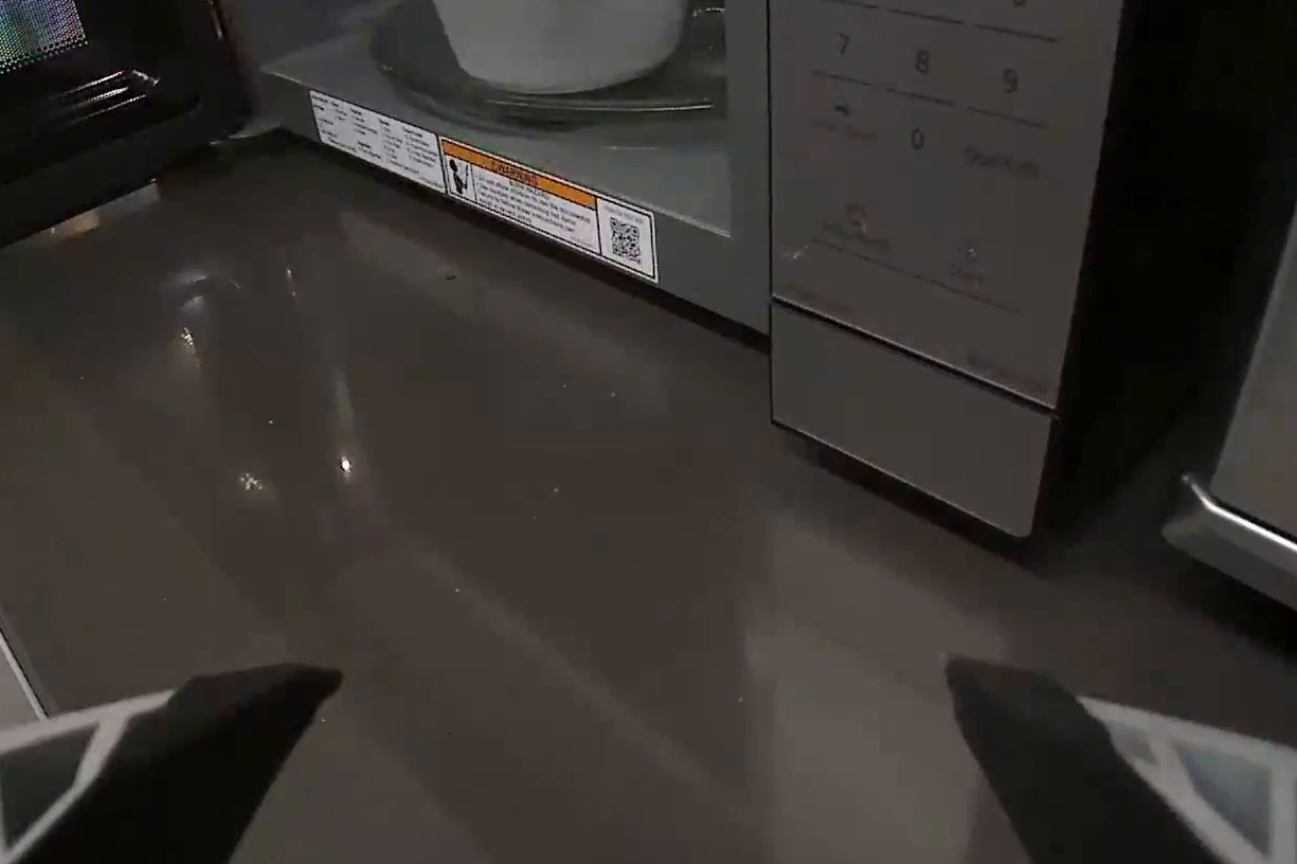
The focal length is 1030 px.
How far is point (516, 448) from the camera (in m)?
0.333
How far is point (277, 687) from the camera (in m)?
0.104
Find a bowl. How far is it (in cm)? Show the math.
Location: (563, 2)
Edges: (439, 23), (690, 2)
Size in pixels = √((690 − 439)² + (23 − 2)²) = 252 px
Actual size ≈ 10.2 cm
Depth = focal length × actual size ÷ size in pixels = 1030 × 10.2 ÷ 252 = 41.7 cm
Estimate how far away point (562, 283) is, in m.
0.417
